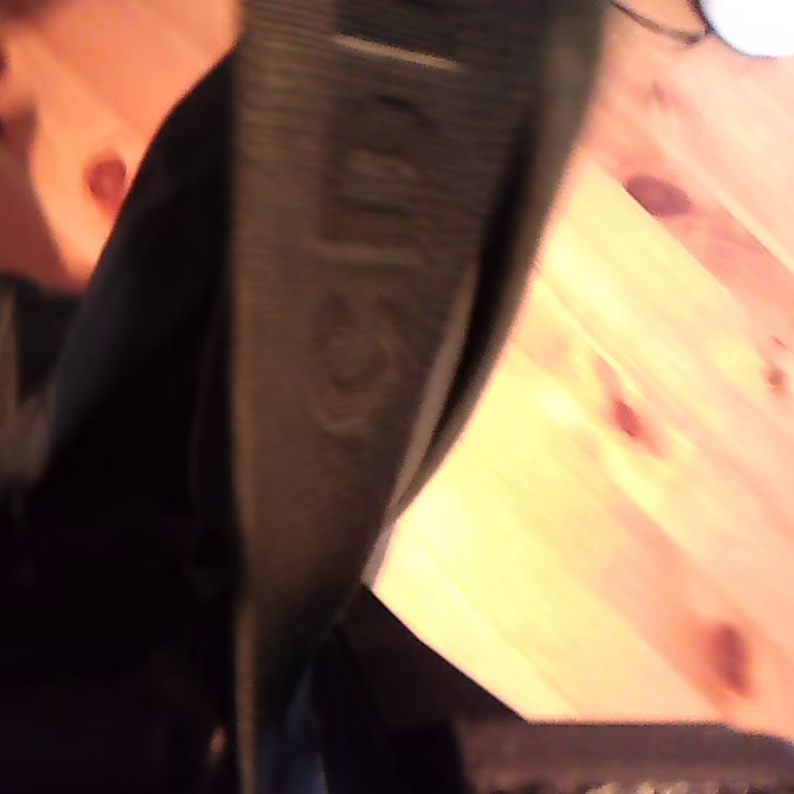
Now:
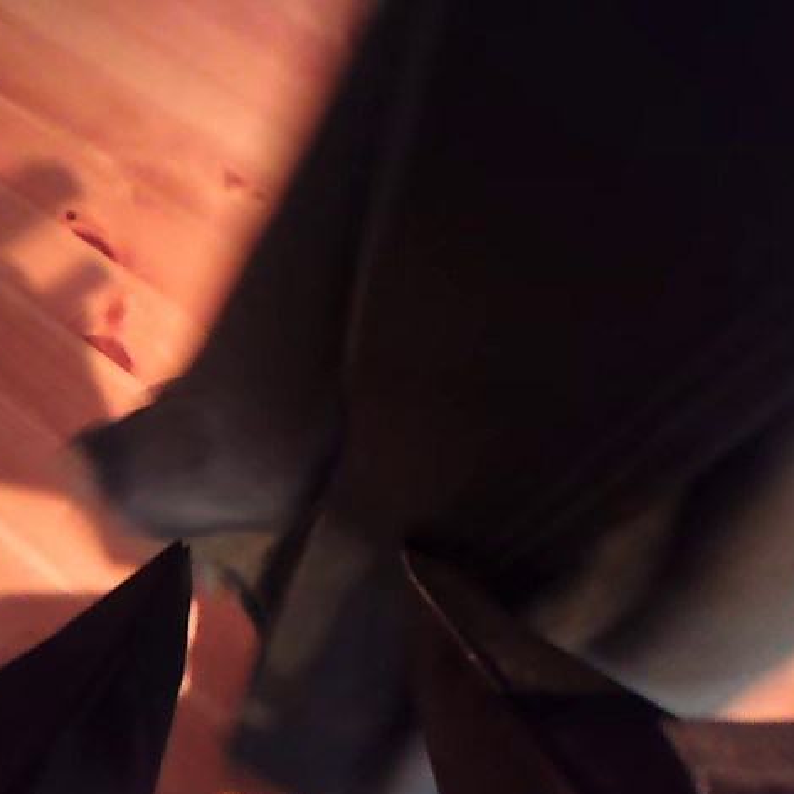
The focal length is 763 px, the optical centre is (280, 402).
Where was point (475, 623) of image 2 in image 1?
on the gripper
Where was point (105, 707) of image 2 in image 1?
on the gripper
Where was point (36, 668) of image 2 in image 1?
on the gripper
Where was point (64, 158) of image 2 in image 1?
out of view
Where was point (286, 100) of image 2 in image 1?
out of view
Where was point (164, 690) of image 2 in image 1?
on the gripper
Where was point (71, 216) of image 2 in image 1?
out of view
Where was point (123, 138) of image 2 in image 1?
out of view
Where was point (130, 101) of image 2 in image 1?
out of view
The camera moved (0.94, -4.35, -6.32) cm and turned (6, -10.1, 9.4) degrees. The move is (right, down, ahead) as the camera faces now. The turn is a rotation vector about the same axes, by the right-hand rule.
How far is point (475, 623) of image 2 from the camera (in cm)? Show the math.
Match in image 1: it moves with the camera, so can't triangulate
Depth ≈ 9.9 cm
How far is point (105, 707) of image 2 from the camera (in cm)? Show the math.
Match in image 1: it moves with the camera, so can't triangulate
Depth ≈ 8.8 cm
